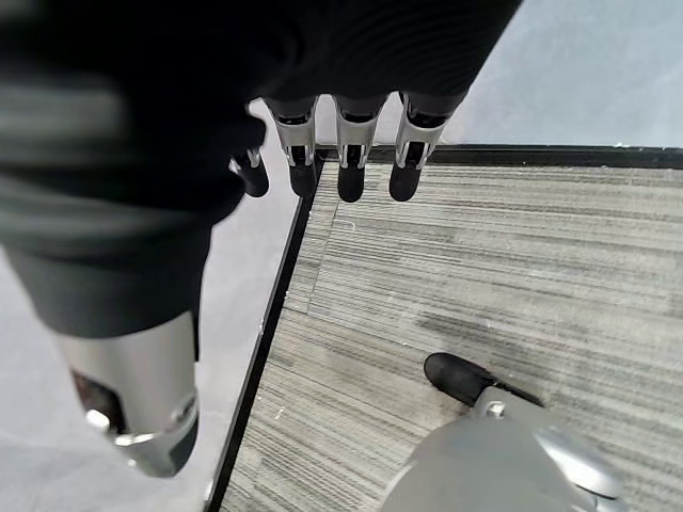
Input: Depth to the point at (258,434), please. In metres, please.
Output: It's 0.734 metres away.
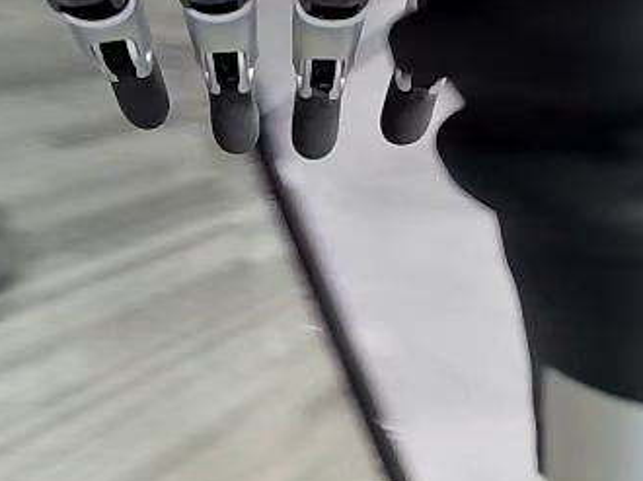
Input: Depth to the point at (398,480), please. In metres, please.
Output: It's 0.822 metres away.
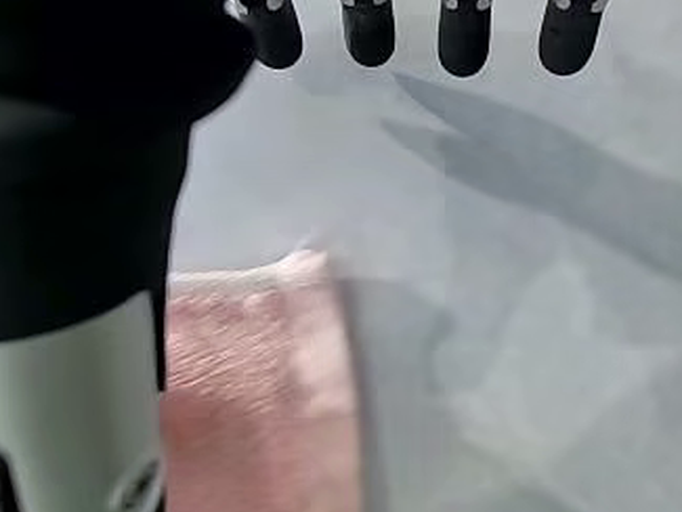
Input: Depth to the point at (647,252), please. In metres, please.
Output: It's 0.273 metres away.
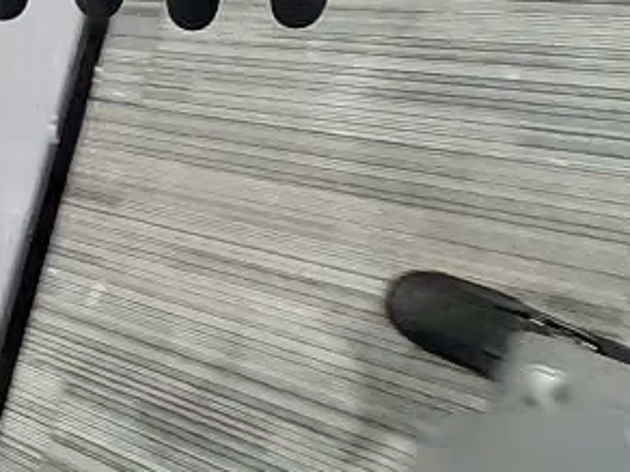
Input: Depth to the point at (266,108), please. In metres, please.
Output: It's 0.705 metres away.
